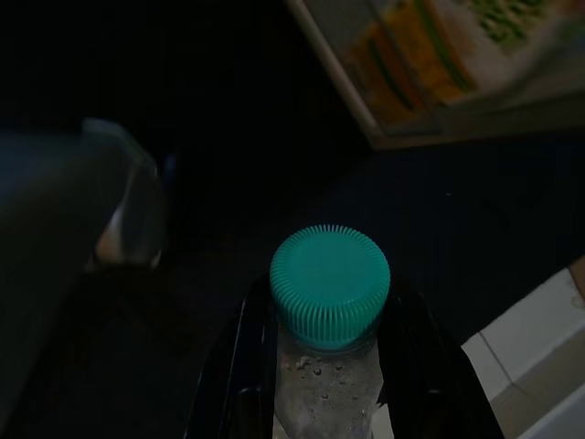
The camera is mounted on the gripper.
[request] What is the distance between the camera and the surface at x=376, y=322? Reply in plain English.
[reply] The picture puts the surface at x=376, y=322 at a depth of 85 mm.
[request] What's the as-the-crow-flies distance from the surface at x=326, y=279 to the surface at x=376, y=322? Reply in plain English.
[reply] The surface at x=376, y=322 lies at a distance from the surface at x=326, y=279 of about 15 mm.
[request] distance the surface at x=345, y=291 and the surface at x=235, y=350
Reply in plain English.
[reply] The 3D distance between the surface at x=345, y=291 and the surface at x=235, y=350 comes to 26 mm.
[request] If you stretched a string from the surface at x=282, y=297 straight to the surface at x=344, y=256, how long would it be? Reply in plain English.
[reply] From the surface at x=282, y=297 to the surface at x=344, y=256 it is 18 mm.
